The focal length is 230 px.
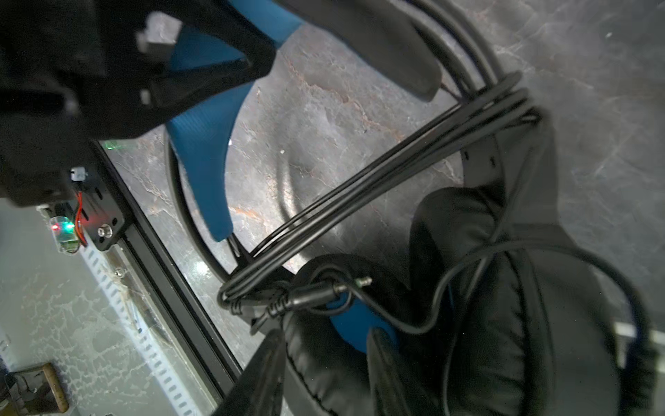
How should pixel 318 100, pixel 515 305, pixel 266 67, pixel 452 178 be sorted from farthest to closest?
pixel 318 100, pixel 452 178, pixel 266 67, pixel 515 305

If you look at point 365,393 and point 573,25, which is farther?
point 573,25

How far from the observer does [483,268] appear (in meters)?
0.083

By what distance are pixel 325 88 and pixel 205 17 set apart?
0.097 metres

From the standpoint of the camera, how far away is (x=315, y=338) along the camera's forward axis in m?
0.109

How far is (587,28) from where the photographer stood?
0.127m

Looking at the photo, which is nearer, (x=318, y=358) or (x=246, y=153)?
(x=318, y=358)

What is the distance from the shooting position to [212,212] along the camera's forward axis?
0.139 metres

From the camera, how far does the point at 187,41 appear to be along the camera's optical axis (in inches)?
3.97

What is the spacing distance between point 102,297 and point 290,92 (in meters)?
0.344

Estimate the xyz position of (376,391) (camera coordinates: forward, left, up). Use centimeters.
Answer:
(8.1, -1.8, -6.0)

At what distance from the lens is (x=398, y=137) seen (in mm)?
165

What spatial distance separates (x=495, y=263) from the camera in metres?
0.082

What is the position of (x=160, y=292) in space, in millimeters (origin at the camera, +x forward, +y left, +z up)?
(271, 191, -93)

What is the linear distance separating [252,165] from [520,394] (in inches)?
8.00

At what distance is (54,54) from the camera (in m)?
0.053

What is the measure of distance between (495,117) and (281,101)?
15.0cm
